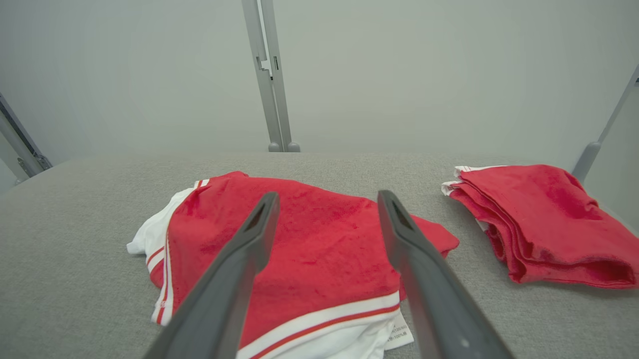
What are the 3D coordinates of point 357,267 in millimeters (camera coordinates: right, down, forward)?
(32, 72, 201)

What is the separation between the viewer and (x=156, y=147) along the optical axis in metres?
0.907

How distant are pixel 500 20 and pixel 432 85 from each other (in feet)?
0.686

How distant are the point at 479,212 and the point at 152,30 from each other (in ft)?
2.983

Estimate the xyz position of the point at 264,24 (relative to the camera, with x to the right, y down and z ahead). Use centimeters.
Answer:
(-14.3, -41.7, 65.5)

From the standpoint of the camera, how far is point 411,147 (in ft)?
2.615

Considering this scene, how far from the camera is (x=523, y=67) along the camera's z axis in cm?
63.0

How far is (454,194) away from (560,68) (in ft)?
2.157

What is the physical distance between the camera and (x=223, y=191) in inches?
8.98

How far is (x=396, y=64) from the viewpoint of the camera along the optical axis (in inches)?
26.31

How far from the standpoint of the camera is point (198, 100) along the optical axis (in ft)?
2.609

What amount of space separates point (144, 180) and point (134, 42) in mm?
563

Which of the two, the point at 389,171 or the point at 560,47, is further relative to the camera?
the point at 560,47

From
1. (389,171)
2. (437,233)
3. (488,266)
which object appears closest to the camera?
(437,233)

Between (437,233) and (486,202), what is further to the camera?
(486,202)

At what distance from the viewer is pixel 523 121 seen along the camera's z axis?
2.319ft

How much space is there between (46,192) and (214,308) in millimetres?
593

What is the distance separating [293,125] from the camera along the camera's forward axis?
2.650 ft

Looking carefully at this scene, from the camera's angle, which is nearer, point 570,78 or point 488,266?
point 488,266

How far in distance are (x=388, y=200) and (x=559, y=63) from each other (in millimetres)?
855

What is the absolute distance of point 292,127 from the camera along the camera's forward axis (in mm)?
810

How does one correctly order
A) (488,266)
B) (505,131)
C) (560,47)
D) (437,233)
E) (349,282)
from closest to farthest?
(349,282), (437,233), (488,266), (560,47), (505,131)

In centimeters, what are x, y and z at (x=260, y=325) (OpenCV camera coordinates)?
(-4.6, 11.8, 19.5)
